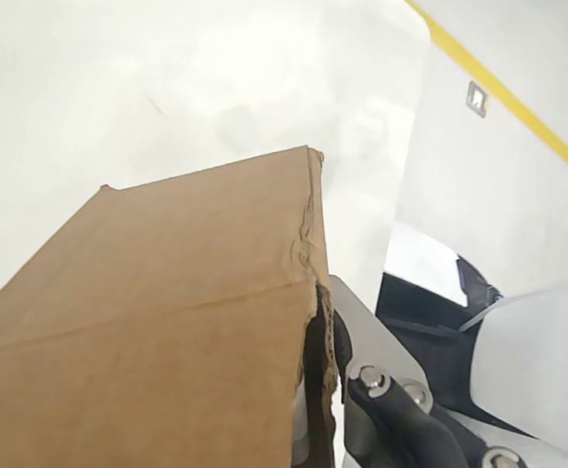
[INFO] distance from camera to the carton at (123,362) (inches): 2.9
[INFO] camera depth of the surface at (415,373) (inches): 3.5
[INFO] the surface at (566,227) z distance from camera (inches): 67.4
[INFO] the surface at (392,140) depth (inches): 19.9
